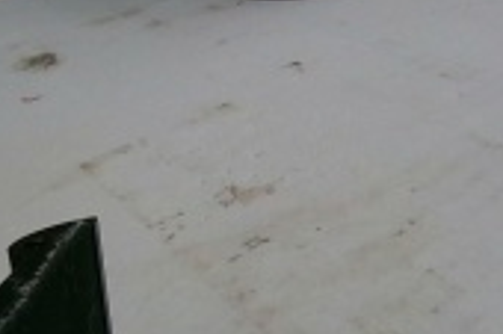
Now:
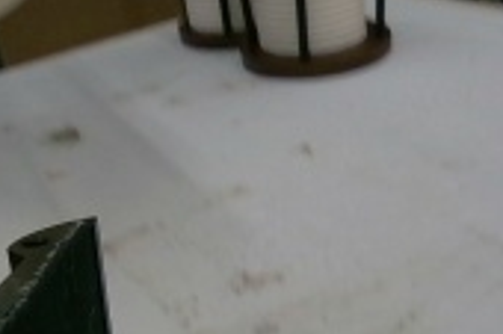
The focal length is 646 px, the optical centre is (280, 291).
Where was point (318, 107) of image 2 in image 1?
[308, 24]
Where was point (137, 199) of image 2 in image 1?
[118, 119]
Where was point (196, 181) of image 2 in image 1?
[180, 100]
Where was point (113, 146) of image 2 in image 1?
[92, 69]
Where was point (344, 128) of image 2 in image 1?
[336, 43]
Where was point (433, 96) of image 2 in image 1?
[430, 9]
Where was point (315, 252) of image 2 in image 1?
[307, 164]
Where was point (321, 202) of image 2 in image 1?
[312, 115]
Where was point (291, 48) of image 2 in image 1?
out of view
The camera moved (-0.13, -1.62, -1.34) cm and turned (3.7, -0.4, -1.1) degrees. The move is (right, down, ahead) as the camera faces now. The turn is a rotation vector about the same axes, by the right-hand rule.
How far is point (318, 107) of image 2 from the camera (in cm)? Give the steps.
In image 1: (308, 24)
Lens distortion: small
Without the rotation = (308, 24) rotated by (-3.7, 0.4, 1.1) degrees = (316, 72)
Shift in y = 72 - 107 = -35 px
Pixels from centre = 72 - 291 = -219 px
Depth = (focal length · move down - pixels from centre · move ahead) / shift = (646 · (-1.62) - (-219) · (-1.34)) / (-35) = (-1046.52 - 293.46) / (-35) = -1339.98 / (-35) = 38.3 cm
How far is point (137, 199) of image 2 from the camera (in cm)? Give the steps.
In image 1: (118, 119)
Lens distortion: small
Without the rotation = (118, 119) rotated by (-3.7, 0.4, 1.1) degrees = (128, 160)
Shift in y = 160 - 199 = -39 px
Pixels from centre = 160 - 291 = -131 px
Depth = (focal length · move down - pixels from centre · move ahead) / shift = (646 · (-1.62) - (-131) · (-1.34)) / (-39) = (-1046.52 - 175.54) / (-39) = -1222.06 / (-39) = 31.3 cm
